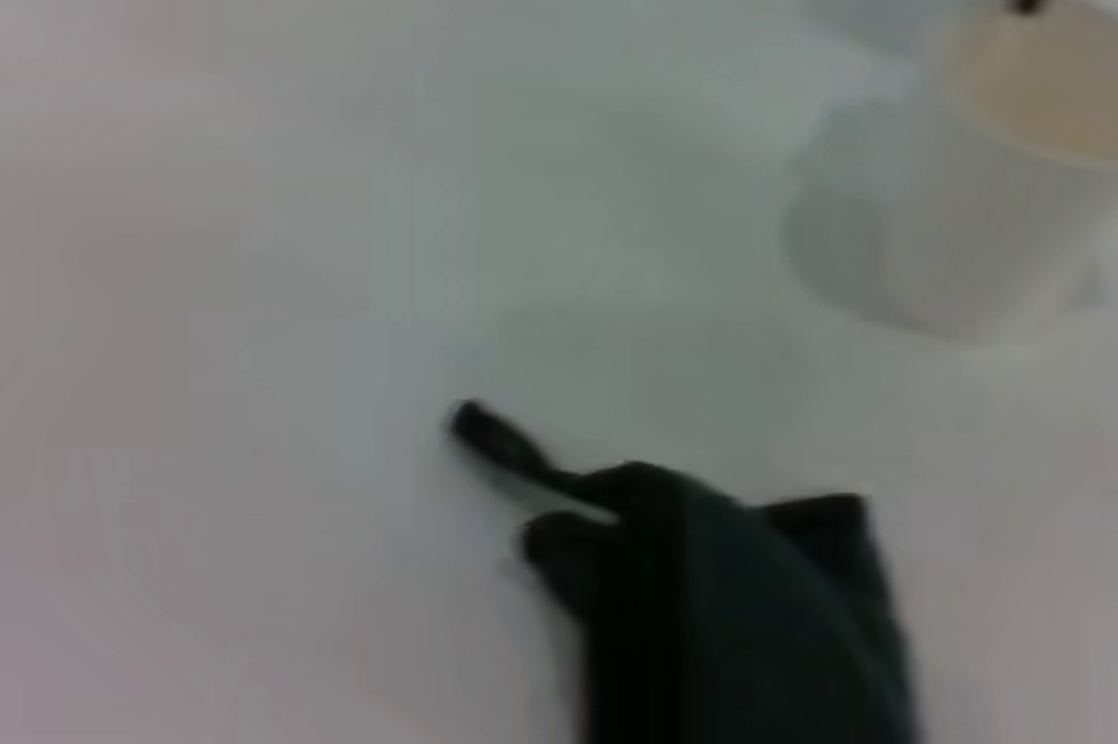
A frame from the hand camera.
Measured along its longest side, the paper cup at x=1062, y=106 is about 3.9in.
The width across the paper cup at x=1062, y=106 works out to 2.2in.
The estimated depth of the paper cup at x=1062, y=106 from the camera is 13.0in.
